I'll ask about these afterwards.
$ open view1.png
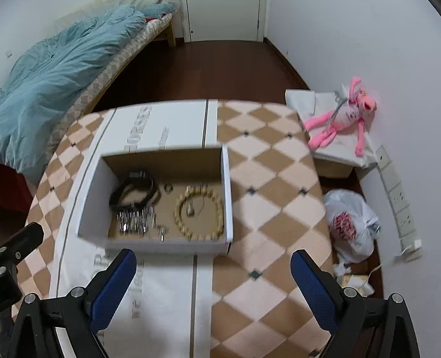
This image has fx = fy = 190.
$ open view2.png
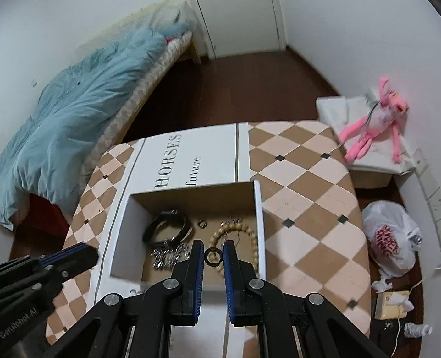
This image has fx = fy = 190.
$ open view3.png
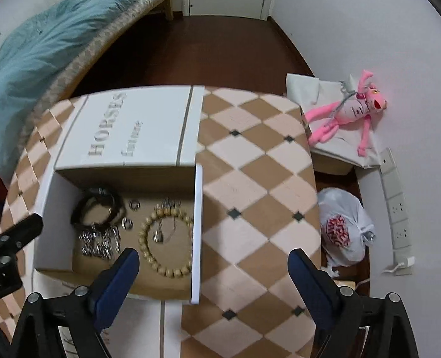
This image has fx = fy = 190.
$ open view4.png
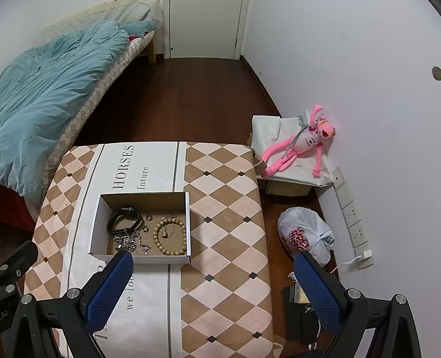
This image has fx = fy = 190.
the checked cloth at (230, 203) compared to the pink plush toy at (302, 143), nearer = The checked cloth.
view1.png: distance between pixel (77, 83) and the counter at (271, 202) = 66.4 centimeters.
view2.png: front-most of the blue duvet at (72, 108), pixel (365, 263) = Pixel (365, 263).
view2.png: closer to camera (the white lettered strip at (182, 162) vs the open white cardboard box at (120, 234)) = The open white cardboard box.
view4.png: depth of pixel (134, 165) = 45.8 centimeters.
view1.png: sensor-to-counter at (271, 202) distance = 27.3 centimeters.
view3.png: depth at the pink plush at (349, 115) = 58.5 centimeters.
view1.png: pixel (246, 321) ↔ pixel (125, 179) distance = 25.5 centimeters.
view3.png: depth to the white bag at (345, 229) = 48.6 centimeters.
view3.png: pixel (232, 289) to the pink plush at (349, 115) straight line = 72.2 centimeters.
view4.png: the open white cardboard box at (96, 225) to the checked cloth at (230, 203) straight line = 28.2 centimeters.
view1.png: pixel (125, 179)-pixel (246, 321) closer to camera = Pixel (246, 321).
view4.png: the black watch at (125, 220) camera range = 36.9 centimeters.
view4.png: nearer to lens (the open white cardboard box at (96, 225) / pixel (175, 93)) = The open white cardboard box at (96, 225).
